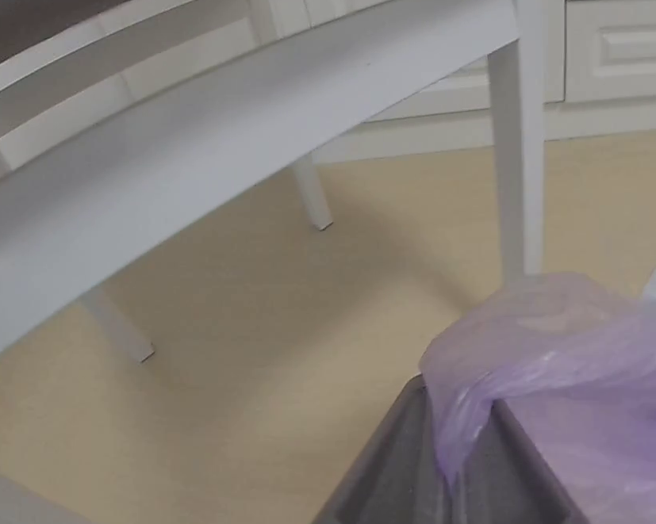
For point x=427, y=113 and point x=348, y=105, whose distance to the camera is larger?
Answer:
point x=427, y=113
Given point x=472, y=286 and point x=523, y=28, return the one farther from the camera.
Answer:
point x=472, y=286
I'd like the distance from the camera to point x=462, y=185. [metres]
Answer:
0.638
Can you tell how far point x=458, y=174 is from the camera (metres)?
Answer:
0.662
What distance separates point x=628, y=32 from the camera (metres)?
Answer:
0.452
